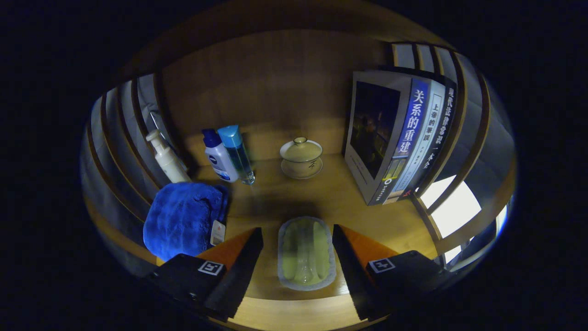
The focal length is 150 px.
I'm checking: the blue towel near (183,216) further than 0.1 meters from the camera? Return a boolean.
true
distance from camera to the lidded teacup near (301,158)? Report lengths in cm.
around 29.3 centimeters
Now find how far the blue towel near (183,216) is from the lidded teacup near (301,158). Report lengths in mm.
around 248 millimeters
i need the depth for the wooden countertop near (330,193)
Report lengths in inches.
around 11.8 inches
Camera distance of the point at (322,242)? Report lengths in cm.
around 18.7 centimeters
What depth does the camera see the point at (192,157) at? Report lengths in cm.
around 38.0 centimeters
